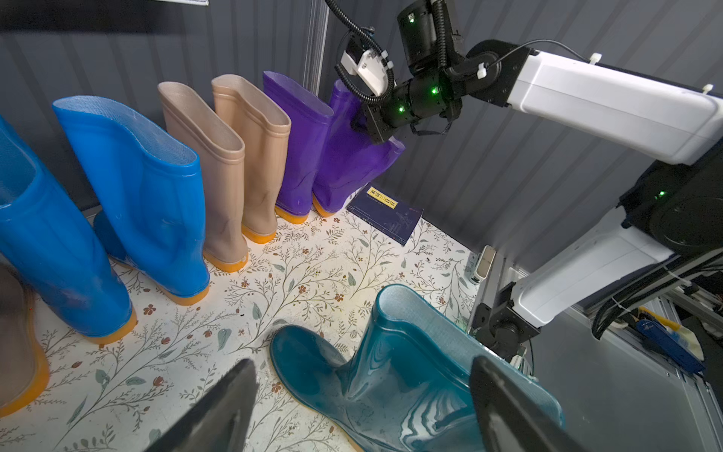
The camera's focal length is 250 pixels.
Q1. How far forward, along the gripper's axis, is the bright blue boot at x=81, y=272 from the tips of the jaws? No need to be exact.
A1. About 15 cm.

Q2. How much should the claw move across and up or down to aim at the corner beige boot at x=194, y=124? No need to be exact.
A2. Left: 20 cm; up: 5 cm.

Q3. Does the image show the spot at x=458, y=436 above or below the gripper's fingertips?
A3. Below.

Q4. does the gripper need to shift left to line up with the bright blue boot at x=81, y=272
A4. Yes.

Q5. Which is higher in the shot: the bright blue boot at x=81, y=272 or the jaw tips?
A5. The bright blue boot at x=81, y=272.

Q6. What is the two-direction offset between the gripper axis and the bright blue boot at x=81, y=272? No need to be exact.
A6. Left: 29 cm; down: 7 cm.

